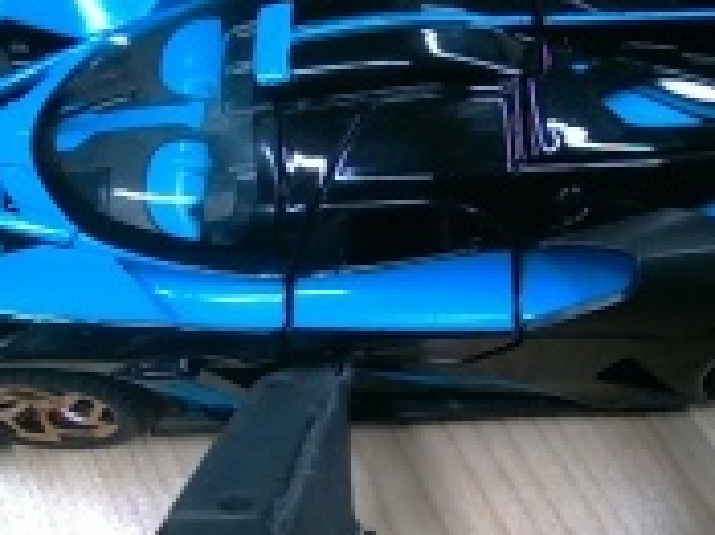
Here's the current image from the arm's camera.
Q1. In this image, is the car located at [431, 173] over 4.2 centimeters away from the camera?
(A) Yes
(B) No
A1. A

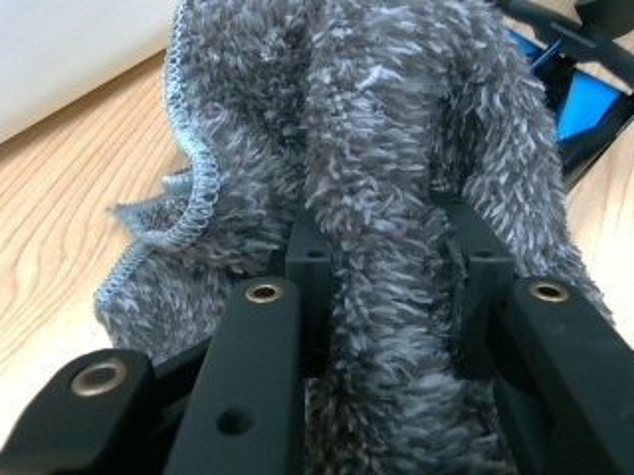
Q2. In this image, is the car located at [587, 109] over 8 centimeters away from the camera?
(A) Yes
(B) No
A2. A

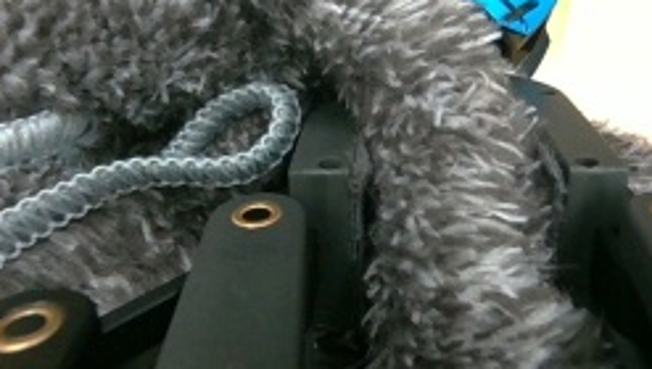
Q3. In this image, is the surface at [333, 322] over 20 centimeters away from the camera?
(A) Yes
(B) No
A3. B

